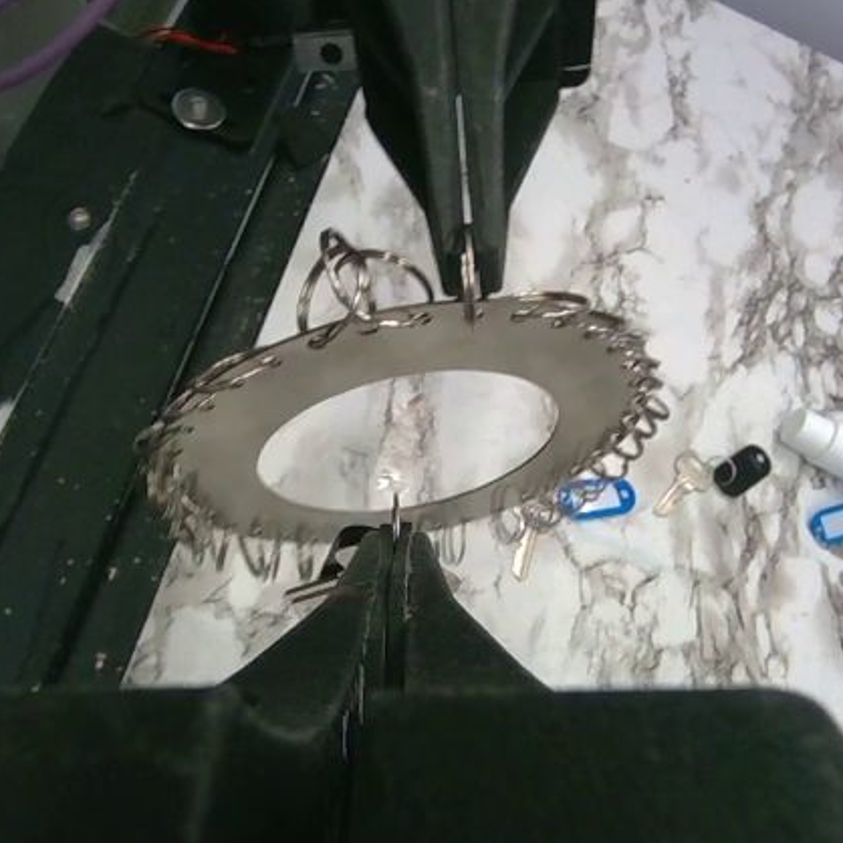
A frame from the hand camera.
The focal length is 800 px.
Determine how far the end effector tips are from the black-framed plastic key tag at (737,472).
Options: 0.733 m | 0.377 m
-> 0.377 m
